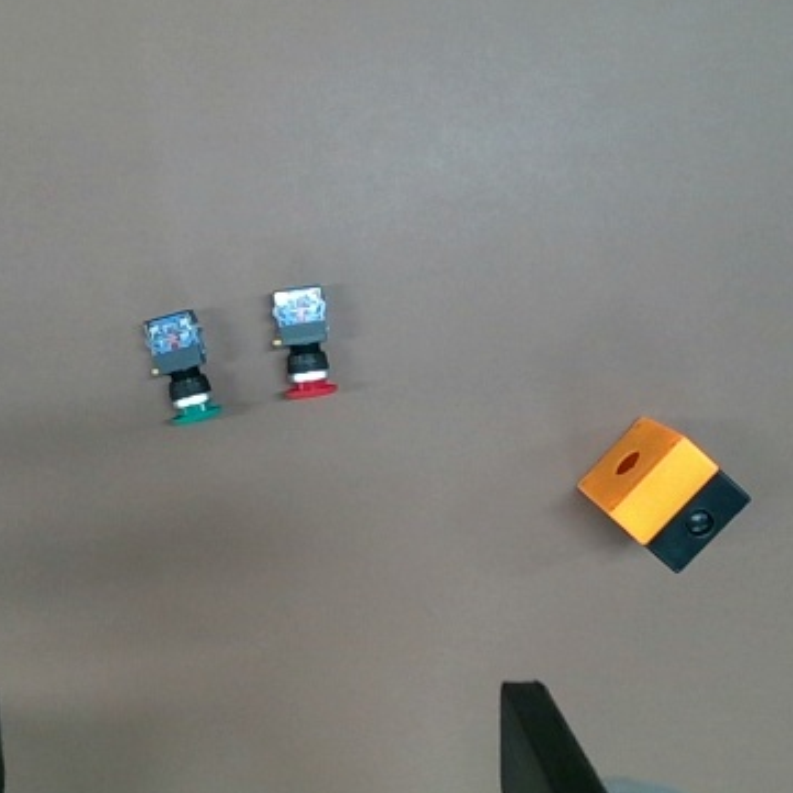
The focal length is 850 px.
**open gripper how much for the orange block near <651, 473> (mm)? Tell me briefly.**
The physical width of the orange block near <651, 473> comes out to 70 millimeters.

